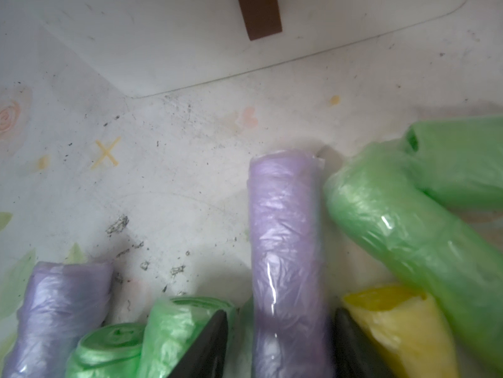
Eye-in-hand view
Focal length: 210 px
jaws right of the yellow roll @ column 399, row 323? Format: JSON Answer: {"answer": false}
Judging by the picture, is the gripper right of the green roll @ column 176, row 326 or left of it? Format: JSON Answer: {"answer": "right"}
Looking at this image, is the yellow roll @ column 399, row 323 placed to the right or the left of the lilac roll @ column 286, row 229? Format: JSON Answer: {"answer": "right"}
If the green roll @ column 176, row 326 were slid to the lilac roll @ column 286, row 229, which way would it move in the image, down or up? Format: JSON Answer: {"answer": "up"}
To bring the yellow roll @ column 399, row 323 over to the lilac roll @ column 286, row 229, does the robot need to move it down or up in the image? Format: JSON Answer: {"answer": "up"}
